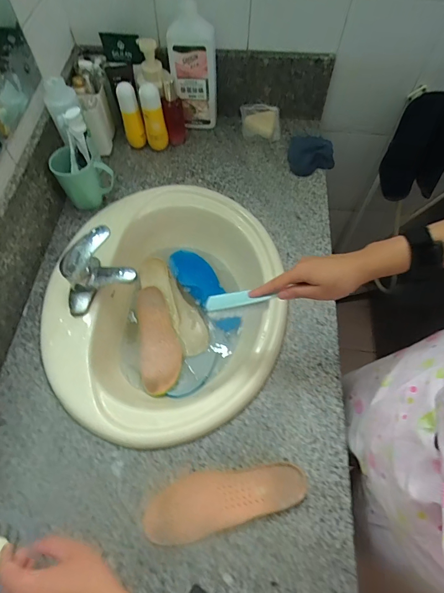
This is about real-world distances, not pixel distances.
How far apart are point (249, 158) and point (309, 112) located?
0.203 metres

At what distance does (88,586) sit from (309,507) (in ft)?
1.048

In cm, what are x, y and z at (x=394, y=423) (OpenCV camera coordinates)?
(20.6, 15.2, 42.7)

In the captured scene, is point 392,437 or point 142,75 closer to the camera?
point 392,437

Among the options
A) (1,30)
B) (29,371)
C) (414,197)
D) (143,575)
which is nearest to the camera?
(143,575)

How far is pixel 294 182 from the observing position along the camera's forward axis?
31.54 inches

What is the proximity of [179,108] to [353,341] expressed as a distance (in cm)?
108.0

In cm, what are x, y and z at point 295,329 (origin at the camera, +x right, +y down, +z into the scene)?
(13.4, 6.0, 65.2)

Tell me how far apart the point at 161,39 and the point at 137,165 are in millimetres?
260

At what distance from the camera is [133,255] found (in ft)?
2.738

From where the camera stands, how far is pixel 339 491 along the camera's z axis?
533 millimetres

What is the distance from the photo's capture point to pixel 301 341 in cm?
64.3

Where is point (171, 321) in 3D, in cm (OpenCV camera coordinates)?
(-10.5, 5.1, 74.3)

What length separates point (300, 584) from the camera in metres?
0.482

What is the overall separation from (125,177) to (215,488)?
66.0cm

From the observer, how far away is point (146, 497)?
1.732 ft

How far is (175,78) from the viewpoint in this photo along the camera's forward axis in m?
0.764

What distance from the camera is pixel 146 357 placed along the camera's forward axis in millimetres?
710

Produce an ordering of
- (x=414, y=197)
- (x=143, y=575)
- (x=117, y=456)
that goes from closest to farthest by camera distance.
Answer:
(x=143, y=575) < (x=117, y=456) < (x=414, y=197)

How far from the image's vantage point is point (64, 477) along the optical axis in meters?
0.543

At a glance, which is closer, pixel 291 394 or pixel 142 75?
pixel 291 394

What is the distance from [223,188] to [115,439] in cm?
54.3

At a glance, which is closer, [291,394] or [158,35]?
[291,394]
